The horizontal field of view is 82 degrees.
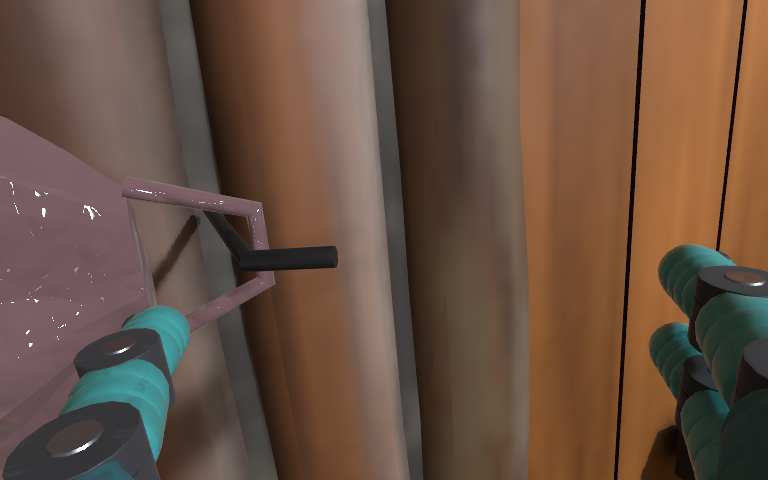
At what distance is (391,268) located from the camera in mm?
361

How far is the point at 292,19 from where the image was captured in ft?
0.867

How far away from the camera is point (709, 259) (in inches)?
4.06

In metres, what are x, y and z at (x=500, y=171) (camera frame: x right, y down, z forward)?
(0.088, -0.052, 0.331)

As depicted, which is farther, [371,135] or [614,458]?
[614,458]

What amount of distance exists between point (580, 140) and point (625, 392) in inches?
11.21

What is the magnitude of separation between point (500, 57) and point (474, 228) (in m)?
0.124

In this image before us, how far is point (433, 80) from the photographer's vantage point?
1.021ft

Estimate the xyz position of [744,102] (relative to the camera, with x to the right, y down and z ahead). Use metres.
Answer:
(0.369, -0.141, 0.450)

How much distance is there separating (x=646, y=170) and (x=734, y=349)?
40.3cm

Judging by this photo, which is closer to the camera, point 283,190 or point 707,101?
point 283,190

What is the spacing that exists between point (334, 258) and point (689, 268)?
0.334ft

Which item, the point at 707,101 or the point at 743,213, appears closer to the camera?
the point at 707,101

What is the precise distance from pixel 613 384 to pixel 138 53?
511 mm

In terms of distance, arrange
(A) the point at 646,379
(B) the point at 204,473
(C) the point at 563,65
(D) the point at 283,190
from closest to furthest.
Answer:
(D) the point at 283,190 < (B) the point at 204,473 < (C) the point at 563,65 < (A) the point at 646,379

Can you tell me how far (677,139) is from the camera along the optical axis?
0.425m

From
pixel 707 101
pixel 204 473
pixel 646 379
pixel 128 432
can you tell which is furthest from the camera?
pixel 646 379

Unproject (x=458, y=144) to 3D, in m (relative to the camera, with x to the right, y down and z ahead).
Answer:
(0.054, -0.070, 0.321)

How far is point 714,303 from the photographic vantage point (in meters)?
0.087

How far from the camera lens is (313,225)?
29.3 cm

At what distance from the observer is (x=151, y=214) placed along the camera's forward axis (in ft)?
0.854

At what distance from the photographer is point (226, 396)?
32.5 cm

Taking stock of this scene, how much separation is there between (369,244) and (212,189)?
0.375 ft
